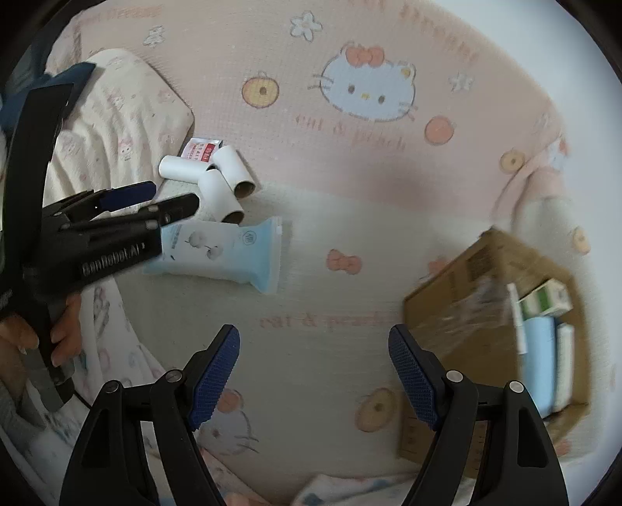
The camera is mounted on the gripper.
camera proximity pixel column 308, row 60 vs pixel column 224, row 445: pixel column 224, row 445
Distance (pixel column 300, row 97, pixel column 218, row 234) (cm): 28.2
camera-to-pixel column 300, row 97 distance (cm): 35.5
